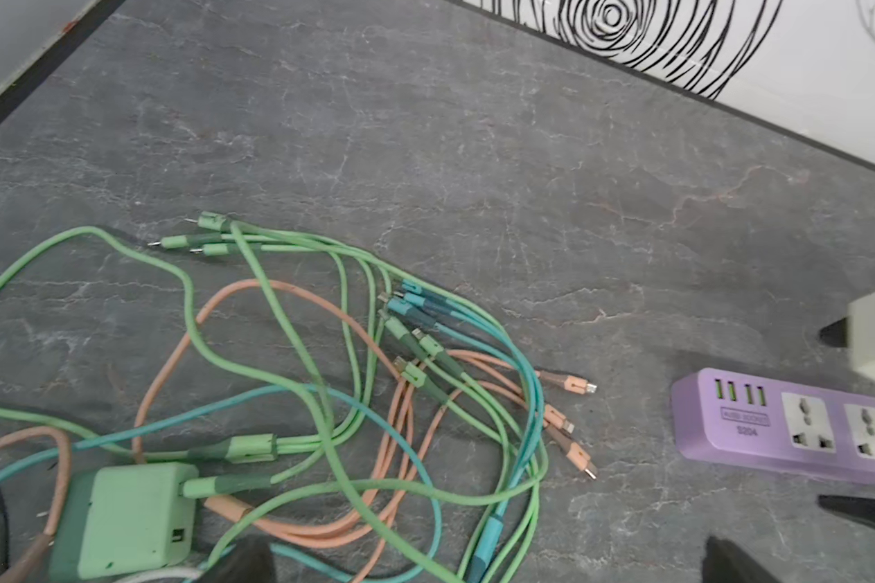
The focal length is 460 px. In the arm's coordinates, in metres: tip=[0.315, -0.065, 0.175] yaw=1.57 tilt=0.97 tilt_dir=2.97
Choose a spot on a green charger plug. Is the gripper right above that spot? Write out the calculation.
Green charger plug: pixel (129, 516)
Where the gripper would land: (405, 560)
Offset right in the picture ≈ -0.120 m
Offset up in the picture ≈ 0.016 m
Picture right, in the arm's axes = (cos(yaw), sin(yaw)) = (cos(1.57), sin(1.57)) = (0.001, 1.000)
Picture up, in the arm's axes = (-sin(yaw), cos(yaw)) = (-1.000, 0.001)
Move = offset right × picture right + offset up × picture up = -0.120 × (0.001, 1.000) + 0.016 × (-1.000, 0.001) = (-0.016, -0.120) m
New position = tip + move = (0.315, -0.065) + (-0.016, -0.120) = (0.299, -0.185) m
Distance to move = √((-0.016)² + (-0.120)²) = 0.121 m
Lined up (within 0.02 m)? 0.121 ≥ 0.02, so no
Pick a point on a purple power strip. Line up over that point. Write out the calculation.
Purple power strip: pixel (752, 421)
Where the gripper would land: (405, 560)
Offset right in the picture ≈ 0.210 m
Offset up in the picture ≈ 0.071 m
Picture right, in the arm's axes = (cos(yaw), sin(yaw)) = (cos(1.57), sin(1.57)) = (0.001, 1.000)
Picture up, in the arm's axes = (-sin(yaw), cos(yaw)) = (-1.000, 0.001)
Move = offset right × picture right + offset up × picture up = 0.210 × (0.001, 1.000) + 0.071 × (-1.000, 0.001) = (-0.071, 0.210) m
New position = tip + move = (0.315, -0.065) + (-0.071, 0.210) = (0.244, 0.145) m
Distance to move = √((-0.071)² + 0.210²) = 0.222 m
Lined up already (within 0.02 m)? 0.222 ≥ 0.02, so no
